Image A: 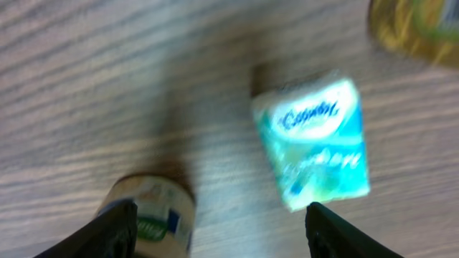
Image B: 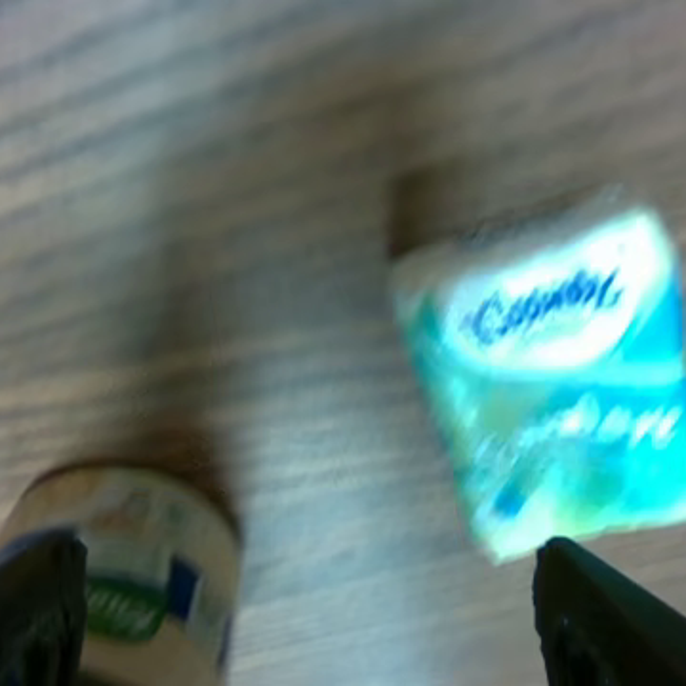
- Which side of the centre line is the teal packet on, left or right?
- right
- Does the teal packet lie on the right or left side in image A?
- right
